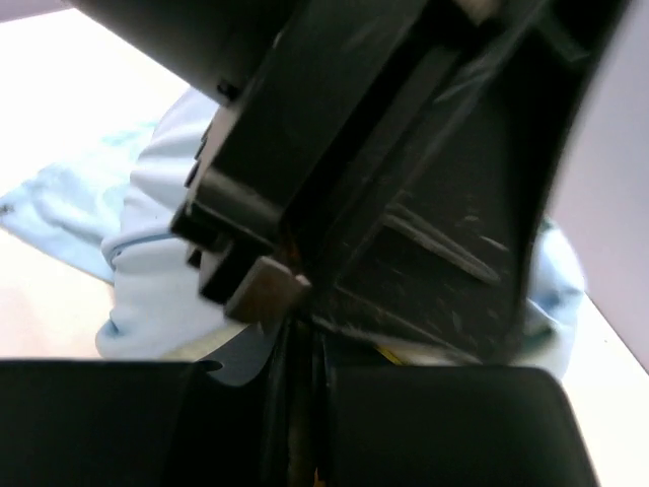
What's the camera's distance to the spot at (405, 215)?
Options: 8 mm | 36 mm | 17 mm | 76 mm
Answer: 76 mm
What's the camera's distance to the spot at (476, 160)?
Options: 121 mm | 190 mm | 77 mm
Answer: 77 mm
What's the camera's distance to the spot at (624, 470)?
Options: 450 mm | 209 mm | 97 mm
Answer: 450 mm
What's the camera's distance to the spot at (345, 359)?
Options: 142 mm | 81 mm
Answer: 81 mm
